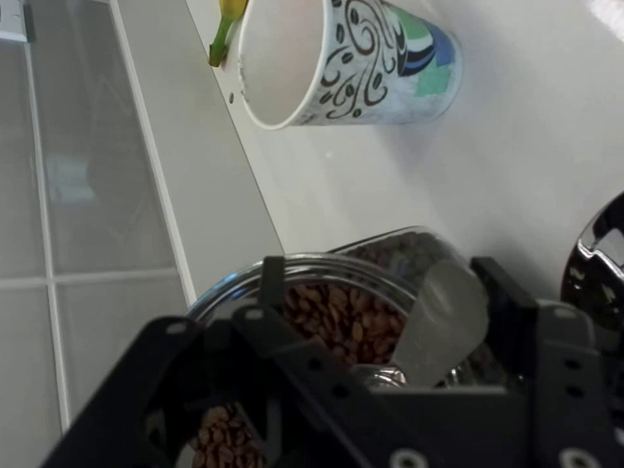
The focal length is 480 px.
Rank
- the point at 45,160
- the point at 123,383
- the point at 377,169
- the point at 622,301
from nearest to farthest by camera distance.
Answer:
the point at 123,383, the point at 622,301, the point at 377,169, the point at 45,160

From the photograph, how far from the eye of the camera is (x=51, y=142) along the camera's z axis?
0.426 m

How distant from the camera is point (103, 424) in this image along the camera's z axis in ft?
0.272

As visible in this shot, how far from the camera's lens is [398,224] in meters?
0.338

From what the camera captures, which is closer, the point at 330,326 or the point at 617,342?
the point at 617,342

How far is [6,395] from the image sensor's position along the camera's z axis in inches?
11.84

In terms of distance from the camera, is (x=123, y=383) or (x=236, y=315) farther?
(x=236, y=315)

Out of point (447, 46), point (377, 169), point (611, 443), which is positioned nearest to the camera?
point (611, 443)

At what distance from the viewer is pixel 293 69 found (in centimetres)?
28.9

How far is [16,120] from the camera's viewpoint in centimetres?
42.3

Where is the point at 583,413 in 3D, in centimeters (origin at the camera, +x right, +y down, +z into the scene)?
(4.5, 3.0, 8.1)

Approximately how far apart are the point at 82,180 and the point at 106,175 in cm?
2.3

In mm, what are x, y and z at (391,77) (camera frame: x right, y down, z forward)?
(41, -82, 253)

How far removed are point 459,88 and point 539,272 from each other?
0.119m

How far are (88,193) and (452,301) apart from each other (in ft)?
1.168

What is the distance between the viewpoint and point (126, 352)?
10.4 cm

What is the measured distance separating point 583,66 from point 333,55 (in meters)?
0.120

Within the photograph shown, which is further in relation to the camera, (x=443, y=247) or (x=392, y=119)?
(x=392, y=119)

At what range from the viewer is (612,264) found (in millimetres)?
214

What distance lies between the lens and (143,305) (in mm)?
378

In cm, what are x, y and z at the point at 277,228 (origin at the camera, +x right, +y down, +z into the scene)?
(-3.4, -0.5, 47.1)
